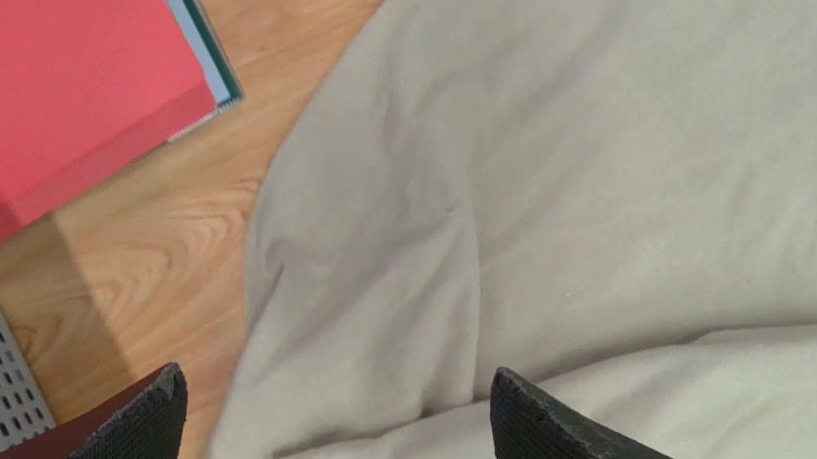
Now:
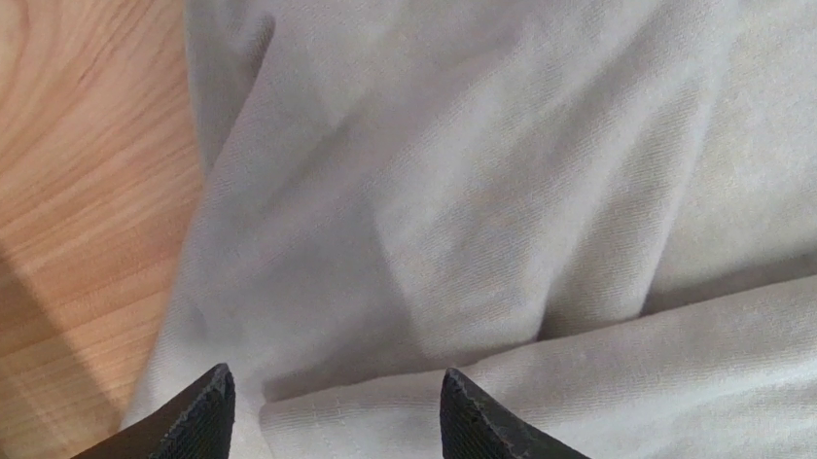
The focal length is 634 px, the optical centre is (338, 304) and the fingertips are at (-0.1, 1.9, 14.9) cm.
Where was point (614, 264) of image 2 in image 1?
[452, 375]
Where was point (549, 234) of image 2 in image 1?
[416, 359]
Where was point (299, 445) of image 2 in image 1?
out of view
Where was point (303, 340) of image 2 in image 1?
[295, 423]
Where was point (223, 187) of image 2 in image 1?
[257, 342]
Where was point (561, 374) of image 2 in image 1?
[437, 440]
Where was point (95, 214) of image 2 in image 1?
[188, 357]
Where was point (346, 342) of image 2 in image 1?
[318, 424]
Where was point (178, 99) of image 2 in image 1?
[237, 298]
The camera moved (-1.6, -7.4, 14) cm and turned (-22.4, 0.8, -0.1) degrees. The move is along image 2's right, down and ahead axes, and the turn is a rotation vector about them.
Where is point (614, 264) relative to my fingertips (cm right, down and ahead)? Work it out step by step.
Same point in image 1: (452, 375)
Lens distortion: small
Without the rotation = (452, 375) rotated by (22.4, -0.8, 0.1) degrees = (447, 122)
Disparity in x = 447 − 614 = -167 px
Pixels from centre = 447 − 338 = 109 px
Depth = (focal length × move right − pixels from centre × move ahead) / disparity = (634 × (-1.6) − 109 × 14) / (-167) = (-1014.4 − 1526) / (-167) = -2540.4 / (-167) = 15.2 cm
Right of the camera = (x − centre x) × depth / focal length = (614 − 338) × 15.2 / 634 = 6.6 cm
Down from the camera = (y − centre y) × depth / focal length = (264 − 304) × 15.2 / 634 = -1.0 cm
Offset = (right, down, depth) − fingertips = (6.6, -1.0, 15.2) − (-0.1, 1.9, 14.9) = (6.7, -2.9, 0.3) cm
Between the fingers? no
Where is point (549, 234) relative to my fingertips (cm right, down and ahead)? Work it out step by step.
Same point in image 1: (416, 359)
Lens distortion: small
Without the rotation = (416, 359) rotated by (22.4, -0.8, 0.1) degrees = (410, 105)
Disparity in x = 410 − 549 = -139 px
Pixels from centre = 410 − 338 = 72 px
Depth = (focal length × move right − pixels from centre × move ahead) / disparity = (634 × (-1.6) − 72 × 14) / (-139) = (-1014.4 − 1008) / (-139) = -2022.4 / (-139) = 14.5 cm
Right of the camera = (x − centre x) × depth / focal length = (549 − 338) × 14.5 / 634 = 4.8 cm
Down from the camera = (y − centre y) × depth / focal length = (234 − 304) × 14.5 / 634 = -1.6 cm
Offset = (right, down, depth) − fingertips = (4.8, -1.6, 14.5) − (-0.1, 1.9, 14.9) = (4.9, -3.5, -0.4) cm
Between the fingers? no
